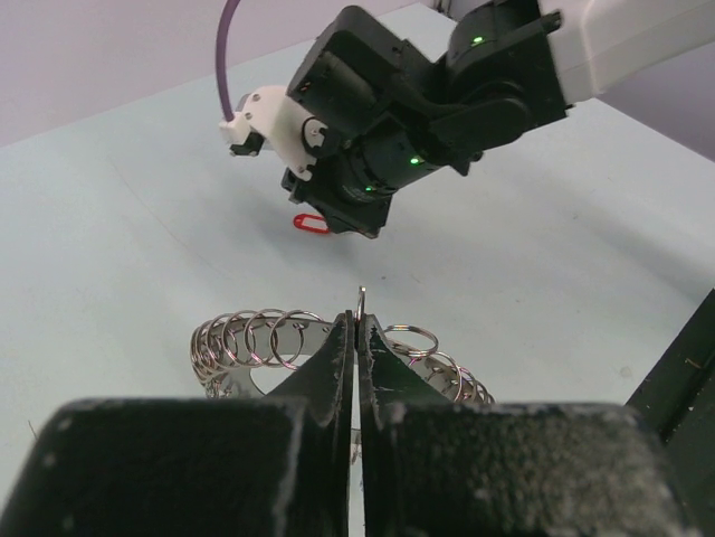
Operator: how much deeper in the frame is point (692, 488) than point (606, 53)
I need it in m. Tell me briefly.
Robot: Estimated 0.126 m.
Operator: Give the depth of point (622, 380) relative to the camera. I need it in m. Tell me briefly.
Robot: The camera is 0.421 m from point (622, 380).
Operator: What's the camera depth reading for point (218, 132), in m? Tell me briefly.
Robot: It's 0.588 m away.
Operator: Roughly how far is point (218, 132) from point (104, 158) in the actual scene, in m? Tell me briefly.
Robot: Best guess: 0.144 m.
Operator: Which of point (104, 158) and point (398, 30) is the camera farther from? Tell me briefly.
Robot: Point (398, 30) is the farther one.
Operator: What's the 3D distance point (606, 53) to point (622, 380), in m? Tell me briefly.
Robot: Looks like 0.316 m.
